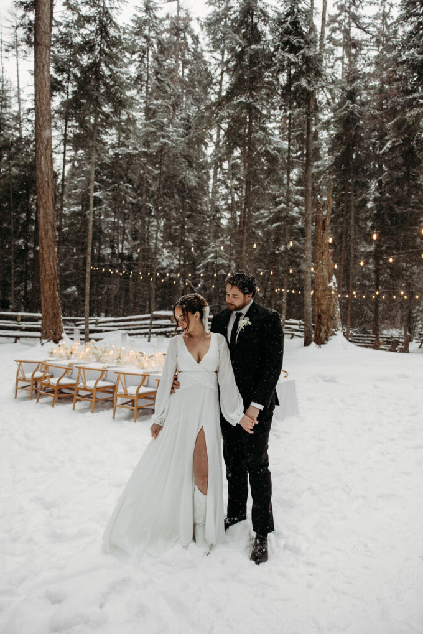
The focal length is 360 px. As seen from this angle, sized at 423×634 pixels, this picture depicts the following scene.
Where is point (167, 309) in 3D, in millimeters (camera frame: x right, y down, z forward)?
(-3265, -554, 26966)

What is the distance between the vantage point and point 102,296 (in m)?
24.6

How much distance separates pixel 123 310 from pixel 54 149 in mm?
10945

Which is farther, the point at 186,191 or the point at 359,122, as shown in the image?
the point at 186,191

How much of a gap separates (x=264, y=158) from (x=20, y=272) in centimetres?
1556

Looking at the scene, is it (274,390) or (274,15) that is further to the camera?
(274,15)

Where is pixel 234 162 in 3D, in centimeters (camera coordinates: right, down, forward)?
(140, -953, 2240)

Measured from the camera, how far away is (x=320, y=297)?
14.5 metres

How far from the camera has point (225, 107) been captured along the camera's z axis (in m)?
15.8

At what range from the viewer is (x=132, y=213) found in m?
23.8

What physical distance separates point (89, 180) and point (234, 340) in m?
21.0

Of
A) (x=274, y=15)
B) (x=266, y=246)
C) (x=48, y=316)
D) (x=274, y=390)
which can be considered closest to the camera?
(x=274, y=390)

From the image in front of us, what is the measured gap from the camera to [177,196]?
22.1m

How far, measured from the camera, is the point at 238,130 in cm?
1638

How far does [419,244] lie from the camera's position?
17.7 m

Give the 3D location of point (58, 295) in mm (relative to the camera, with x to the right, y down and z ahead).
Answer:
(-5359, -738, 12660)

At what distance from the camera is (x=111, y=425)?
6.37 m

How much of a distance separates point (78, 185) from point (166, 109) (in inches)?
274

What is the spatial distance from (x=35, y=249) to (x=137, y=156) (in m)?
7.60

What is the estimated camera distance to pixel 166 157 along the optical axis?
19068 mm

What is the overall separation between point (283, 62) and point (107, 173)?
1227cm

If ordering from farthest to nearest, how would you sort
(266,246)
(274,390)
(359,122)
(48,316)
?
(266,246) → (359,122) → (48,316) → (274,390)

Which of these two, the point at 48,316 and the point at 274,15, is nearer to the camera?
the point at 48,316
